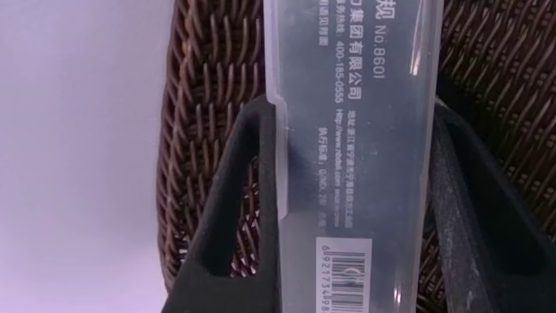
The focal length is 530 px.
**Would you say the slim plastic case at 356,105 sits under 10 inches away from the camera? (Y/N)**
Y

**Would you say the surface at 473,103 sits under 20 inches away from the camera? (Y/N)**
Y

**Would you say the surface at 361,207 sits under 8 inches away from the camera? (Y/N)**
Y

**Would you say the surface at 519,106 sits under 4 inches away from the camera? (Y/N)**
N

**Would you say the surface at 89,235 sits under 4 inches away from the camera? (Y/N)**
N

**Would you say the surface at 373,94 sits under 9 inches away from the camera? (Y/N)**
Y

